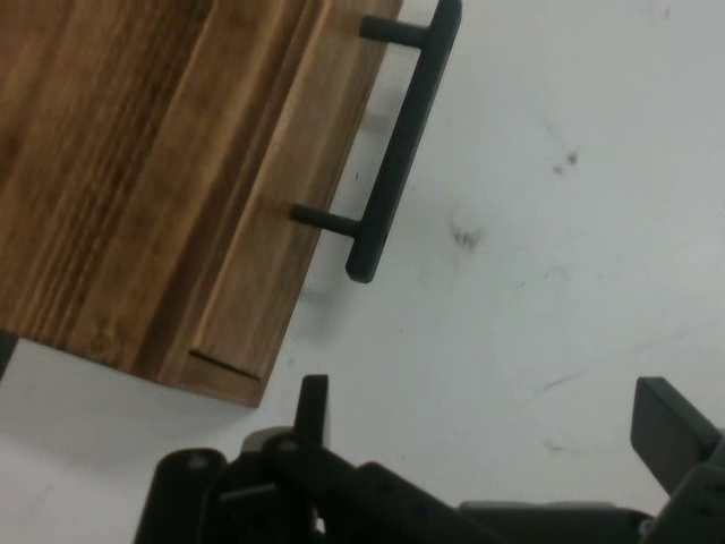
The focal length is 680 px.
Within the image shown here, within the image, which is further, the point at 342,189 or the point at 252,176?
the point at 342,189

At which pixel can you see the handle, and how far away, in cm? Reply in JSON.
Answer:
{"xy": [397, 149], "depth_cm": 38.3}

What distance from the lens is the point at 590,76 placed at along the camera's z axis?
1.521 feet

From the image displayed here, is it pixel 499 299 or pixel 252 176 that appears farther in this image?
pixel 499 299

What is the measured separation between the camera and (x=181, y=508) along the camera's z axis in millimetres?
108

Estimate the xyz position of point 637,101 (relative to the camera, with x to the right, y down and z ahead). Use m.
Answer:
(0.180, -0.112, 0.454)

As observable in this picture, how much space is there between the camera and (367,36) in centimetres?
41.6

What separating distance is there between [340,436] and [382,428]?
26 millimetres

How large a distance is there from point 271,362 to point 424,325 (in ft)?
0.326

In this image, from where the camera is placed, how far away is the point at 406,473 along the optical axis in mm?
410

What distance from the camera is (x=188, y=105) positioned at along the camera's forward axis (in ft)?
1.096

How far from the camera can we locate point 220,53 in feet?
1.111

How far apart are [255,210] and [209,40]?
8.8 centimetres

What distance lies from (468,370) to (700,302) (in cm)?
14.3

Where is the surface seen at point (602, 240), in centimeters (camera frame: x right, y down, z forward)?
(14.9, -1.9, 43.1)

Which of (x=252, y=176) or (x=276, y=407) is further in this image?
(x=276, y=407)

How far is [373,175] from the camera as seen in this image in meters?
0.466

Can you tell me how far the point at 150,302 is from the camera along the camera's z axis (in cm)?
31.0
